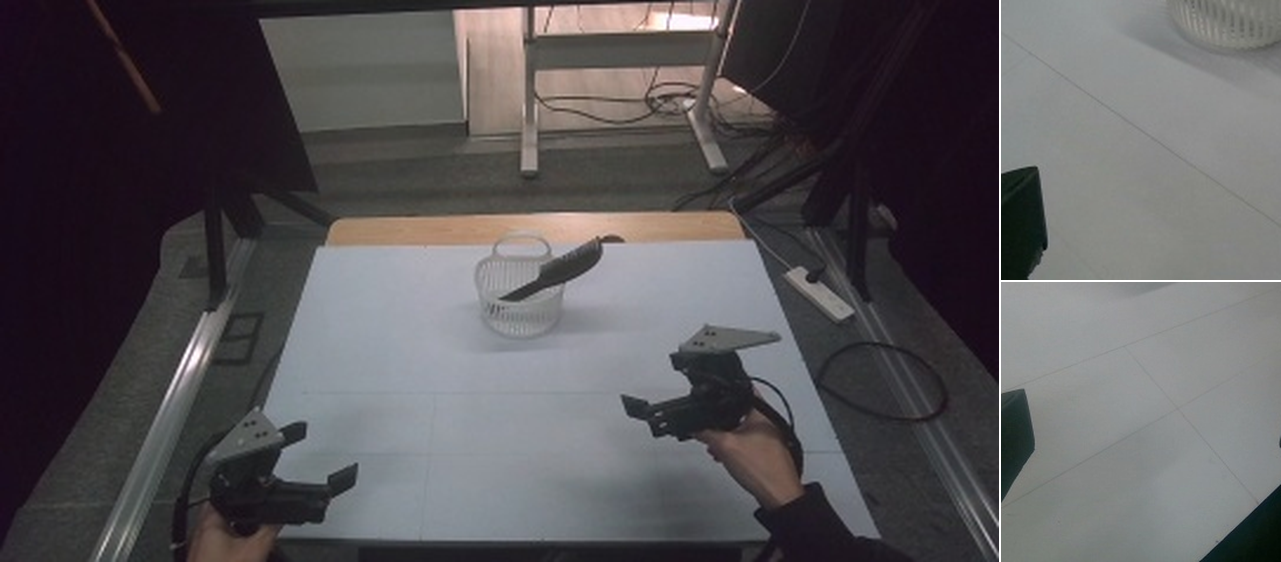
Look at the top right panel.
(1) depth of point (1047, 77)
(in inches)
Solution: 13.1 in.
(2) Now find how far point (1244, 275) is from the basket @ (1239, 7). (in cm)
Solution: 18.4 cm.
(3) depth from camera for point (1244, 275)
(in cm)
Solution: 19.4 cm.
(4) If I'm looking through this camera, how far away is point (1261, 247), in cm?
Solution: 20.0 cm.
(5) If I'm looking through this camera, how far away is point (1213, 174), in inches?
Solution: 9.3 in.
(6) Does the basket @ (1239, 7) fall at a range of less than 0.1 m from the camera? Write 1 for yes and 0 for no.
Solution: 0
